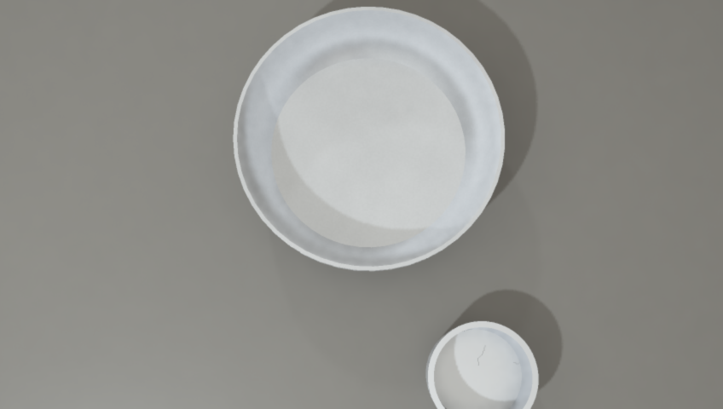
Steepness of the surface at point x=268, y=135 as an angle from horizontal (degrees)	45
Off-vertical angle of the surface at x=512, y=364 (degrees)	90
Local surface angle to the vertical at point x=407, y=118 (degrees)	90
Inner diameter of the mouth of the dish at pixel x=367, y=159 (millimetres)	99
